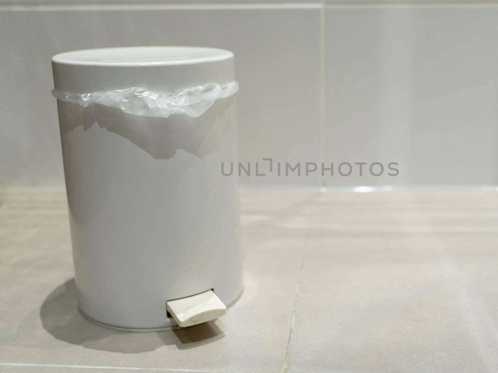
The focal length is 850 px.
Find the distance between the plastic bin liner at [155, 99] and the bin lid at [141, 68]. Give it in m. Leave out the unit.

0.031

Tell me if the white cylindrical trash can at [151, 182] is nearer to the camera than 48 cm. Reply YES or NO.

NO

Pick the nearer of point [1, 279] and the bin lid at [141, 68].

bin lid at [141, 68]

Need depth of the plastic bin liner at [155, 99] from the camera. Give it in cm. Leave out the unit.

79.8

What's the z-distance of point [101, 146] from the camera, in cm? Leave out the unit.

80.9

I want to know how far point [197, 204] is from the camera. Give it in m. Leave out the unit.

0.844

